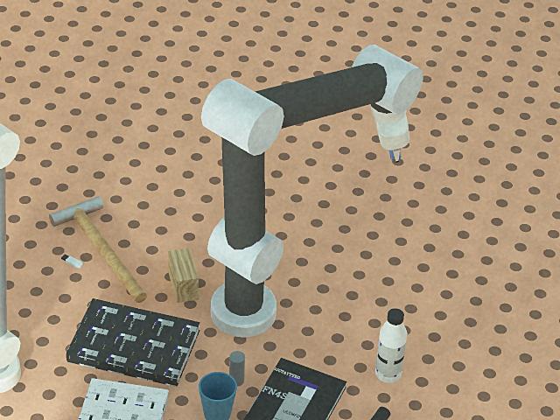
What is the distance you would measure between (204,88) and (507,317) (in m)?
0.91

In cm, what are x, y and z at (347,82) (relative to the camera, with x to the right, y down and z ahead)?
(12.2, -23.0, 299.1)

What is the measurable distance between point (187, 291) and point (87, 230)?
0.27 metres

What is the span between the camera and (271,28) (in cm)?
387.1

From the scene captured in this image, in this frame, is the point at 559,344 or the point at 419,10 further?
the point at 419,10

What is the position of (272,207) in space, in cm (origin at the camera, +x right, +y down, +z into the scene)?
(-1.5, -0.5, 342.9)

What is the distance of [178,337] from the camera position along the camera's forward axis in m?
3.13

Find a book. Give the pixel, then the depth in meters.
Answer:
(133,342), 3.113 meters

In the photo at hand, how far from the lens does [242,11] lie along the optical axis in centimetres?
391.4

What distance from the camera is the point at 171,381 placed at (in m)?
3.06

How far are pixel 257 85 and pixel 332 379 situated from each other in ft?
2.91

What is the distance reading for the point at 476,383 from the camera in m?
3.10

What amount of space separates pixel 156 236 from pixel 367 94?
1.922 feet

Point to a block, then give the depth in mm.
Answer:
(183, 275), 3195 mm

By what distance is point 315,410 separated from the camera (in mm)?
3020

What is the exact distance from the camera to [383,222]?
3410 millimetres

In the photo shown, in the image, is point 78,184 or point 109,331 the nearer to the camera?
point 109,331

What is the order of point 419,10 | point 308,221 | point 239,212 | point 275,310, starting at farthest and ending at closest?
point 419,10 > point 308,221 > point 275,310 > point 239,212

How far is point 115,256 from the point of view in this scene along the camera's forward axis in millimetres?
3273
